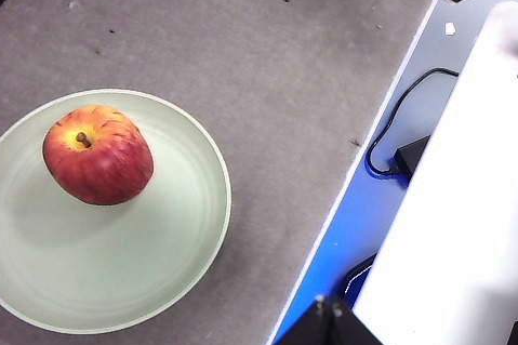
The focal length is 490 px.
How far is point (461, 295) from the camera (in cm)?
41.1
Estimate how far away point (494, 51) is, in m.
0.47
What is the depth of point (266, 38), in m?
0.46
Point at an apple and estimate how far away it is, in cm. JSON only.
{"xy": [98, 155], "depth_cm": 33.2}
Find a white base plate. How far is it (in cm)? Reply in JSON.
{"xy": [515, 235], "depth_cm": 42.8}
